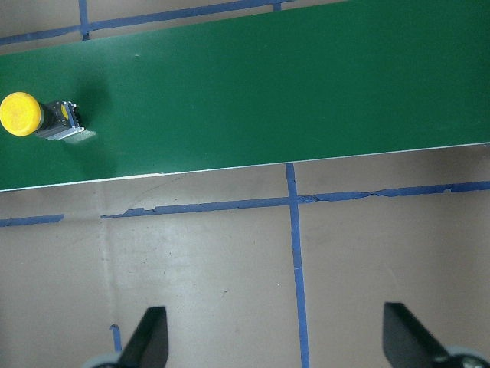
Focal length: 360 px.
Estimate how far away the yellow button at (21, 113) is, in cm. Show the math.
Real size ~ 3.8 cm
Edge pixels: (21, 92), (21, 136)
Size in the image = 136 - 92 = 44 px
Distance = focal length * real size / size in the image = 360 * 3.8 / 44 = 31.1 cm
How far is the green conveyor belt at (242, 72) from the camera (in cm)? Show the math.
Real size ~ 14.7 cm
Edge pixels: (237, 18), (251, 164)
Size in the image = sqrt((251 - 237)**2 + (164 - 18)**2) = 147 px
Distance = focal length * real size / size in the image = 360 * 14.7 / 147 = 36.0 cm
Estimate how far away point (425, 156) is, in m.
0.413
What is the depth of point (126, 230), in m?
0.463
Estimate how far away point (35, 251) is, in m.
0.480
